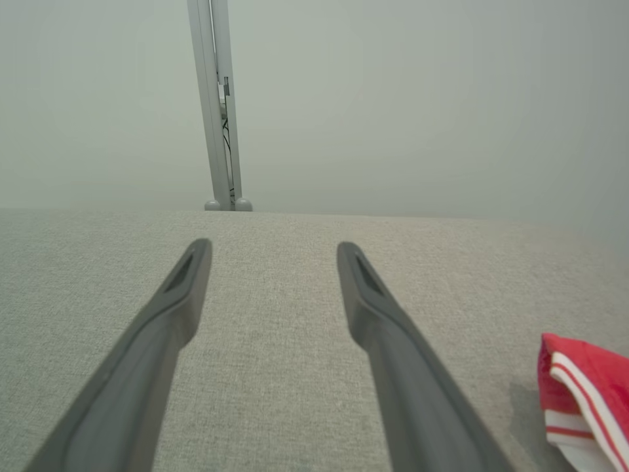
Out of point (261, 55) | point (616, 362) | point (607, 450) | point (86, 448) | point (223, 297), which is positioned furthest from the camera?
point (261, 55)

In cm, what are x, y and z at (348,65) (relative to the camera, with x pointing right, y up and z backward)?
(6.3, 31.7, -60.2)

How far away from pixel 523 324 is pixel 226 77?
61.5 centimetres

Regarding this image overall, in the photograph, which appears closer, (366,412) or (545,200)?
(366,412)

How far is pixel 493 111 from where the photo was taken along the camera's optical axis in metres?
0.64

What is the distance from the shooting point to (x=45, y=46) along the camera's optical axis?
1.844 feet

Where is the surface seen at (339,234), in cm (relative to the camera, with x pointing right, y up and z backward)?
(2.8, 0.2, -37.8)

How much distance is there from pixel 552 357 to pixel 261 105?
1.997 ft

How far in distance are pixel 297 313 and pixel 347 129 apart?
1.623ft

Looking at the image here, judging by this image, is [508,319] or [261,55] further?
[261,55]

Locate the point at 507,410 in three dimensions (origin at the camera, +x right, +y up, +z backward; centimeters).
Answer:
(11.7, -10.6, -20.6)

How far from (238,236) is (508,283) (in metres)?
0.27

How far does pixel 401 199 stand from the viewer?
73.1 centimetres

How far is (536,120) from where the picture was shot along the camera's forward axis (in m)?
0.64

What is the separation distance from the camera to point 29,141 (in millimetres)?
653

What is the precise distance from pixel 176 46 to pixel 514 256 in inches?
25.20

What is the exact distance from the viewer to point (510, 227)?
42.3cm

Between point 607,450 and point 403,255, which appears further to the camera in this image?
point 403,255

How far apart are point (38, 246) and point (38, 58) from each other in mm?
505

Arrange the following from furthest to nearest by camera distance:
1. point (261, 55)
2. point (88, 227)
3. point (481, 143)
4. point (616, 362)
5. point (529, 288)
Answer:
point (481, 143) → point (261, 55) → point (88, 227) → point (529, 288) → point (616, 362)

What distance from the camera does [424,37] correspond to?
0.58m

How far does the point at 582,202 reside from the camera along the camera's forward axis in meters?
0.72

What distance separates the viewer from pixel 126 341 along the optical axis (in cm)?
6.6
